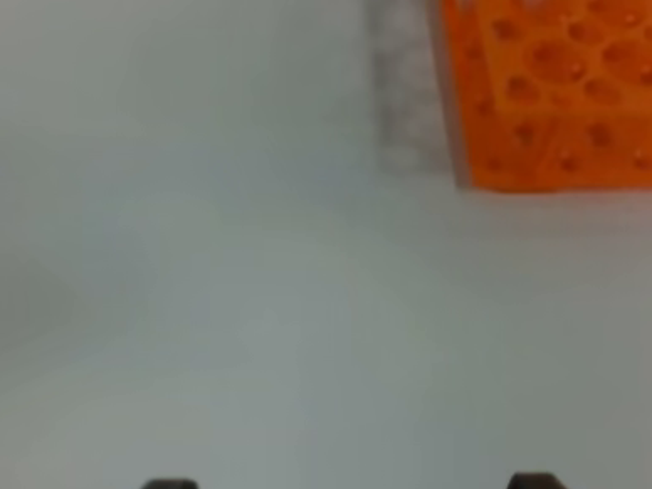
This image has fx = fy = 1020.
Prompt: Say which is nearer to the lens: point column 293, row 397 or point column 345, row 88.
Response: Point column 293, row 397

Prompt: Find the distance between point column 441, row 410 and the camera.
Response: Approx. 0.412 m

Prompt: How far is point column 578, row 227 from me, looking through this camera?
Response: Approx. 0.479 m

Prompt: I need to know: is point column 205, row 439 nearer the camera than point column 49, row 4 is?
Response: Yes

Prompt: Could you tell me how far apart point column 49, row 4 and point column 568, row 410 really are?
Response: Approx. 0.324 m

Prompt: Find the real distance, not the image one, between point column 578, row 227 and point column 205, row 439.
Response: Approx. 0.204 m

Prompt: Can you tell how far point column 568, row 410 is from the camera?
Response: Approx. 0.419 m

